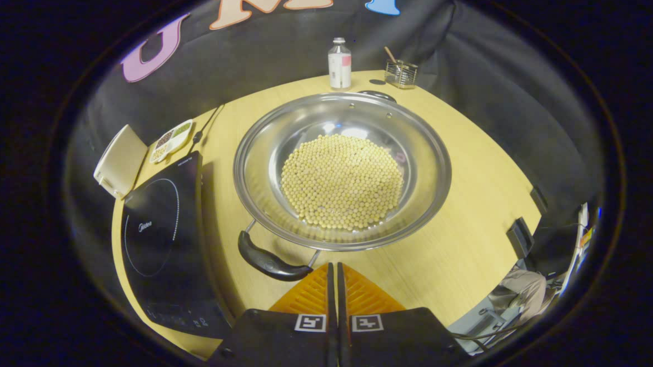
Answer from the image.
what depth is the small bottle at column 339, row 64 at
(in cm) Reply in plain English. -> The camera is 36 centimeters from the small bottle at column 339, row 64.
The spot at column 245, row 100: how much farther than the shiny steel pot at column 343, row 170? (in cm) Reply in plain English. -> Estimated 20 centimeters.
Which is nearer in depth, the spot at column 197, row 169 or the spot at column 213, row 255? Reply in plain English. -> The spot at column 213, row 255 sits closer.
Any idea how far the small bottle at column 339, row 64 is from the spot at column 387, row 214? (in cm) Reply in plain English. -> 42 centimeters or so.
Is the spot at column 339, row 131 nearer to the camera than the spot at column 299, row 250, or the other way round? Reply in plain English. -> The spot at column 299, row 250 sits closer.
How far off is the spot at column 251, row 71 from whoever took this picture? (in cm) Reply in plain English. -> I'd say 41 centimeters.
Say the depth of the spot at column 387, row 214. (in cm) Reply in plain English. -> Looks like 22 centimeters.
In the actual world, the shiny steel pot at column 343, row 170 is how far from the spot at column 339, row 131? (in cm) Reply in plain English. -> approx 9 centimeters
